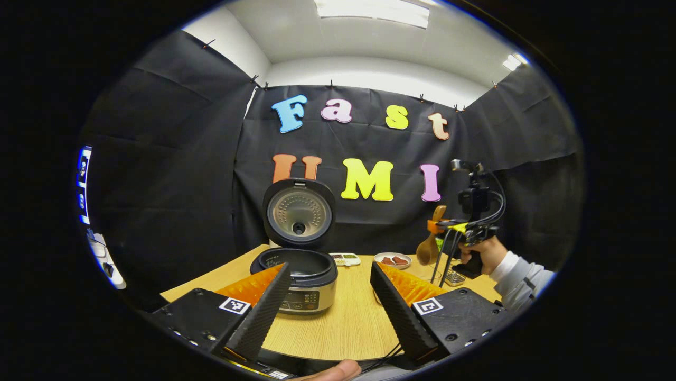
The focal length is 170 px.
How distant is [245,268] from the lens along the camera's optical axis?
0.534 meters

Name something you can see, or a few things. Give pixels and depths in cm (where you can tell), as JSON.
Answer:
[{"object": "wire chopstick holder", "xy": [454, 275]}, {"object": "plate", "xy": [393, 259], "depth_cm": 77.5}, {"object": "light sleeve", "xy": [519, 280]}, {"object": "rice cooker", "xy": [303, 280], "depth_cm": 32.3}, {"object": "small divided dish", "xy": [346, 259], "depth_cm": 78.6}]

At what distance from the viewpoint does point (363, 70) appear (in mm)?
1105

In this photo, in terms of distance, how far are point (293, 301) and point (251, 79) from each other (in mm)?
1538

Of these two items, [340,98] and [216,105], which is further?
[340,98]

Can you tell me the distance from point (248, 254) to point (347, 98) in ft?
4.315

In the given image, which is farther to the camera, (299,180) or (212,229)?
(212,229)

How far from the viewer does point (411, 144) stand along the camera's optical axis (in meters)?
1.029

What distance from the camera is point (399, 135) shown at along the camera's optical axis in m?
1.046

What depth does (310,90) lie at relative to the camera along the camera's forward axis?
1070 millimetres

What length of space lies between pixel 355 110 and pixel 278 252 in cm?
111.3

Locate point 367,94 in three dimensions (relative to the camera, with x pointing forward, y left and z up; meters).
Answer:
(1.070, -0.227, 0.852)

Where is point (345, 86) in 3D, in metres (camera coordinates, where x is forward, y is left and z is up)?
(1.079, -0.064, 0.948)

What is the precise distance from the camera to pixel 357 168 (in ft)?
3.486

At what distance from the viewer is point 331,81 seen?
1.097m

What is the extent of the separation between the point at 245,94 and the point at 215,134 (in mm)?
455

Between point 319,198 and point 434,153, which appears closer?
point 319,198

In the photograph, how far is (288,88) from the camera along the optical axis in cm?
106.5
